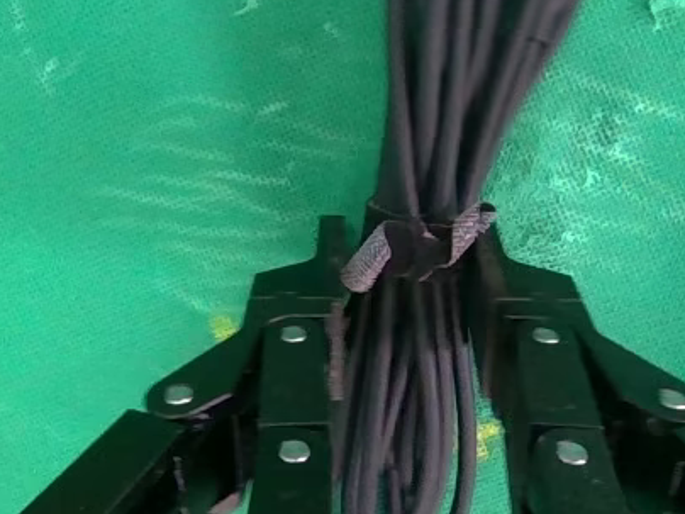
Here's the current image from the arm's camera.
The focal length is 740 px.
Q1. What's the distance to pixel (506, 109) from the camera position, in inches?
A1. 5.7in

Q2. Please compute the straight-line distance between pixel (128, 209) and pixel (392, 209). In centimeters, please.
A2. 6.5cm

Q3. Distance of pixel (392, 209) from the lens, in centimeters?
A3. 15.1cm

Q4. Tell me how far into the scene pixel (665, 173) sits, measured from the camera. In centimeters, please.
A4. 16.2cm

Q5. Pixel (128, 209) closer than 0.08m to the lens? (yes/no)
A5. no

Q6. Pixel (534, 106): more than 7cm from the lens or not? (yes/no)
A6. yes

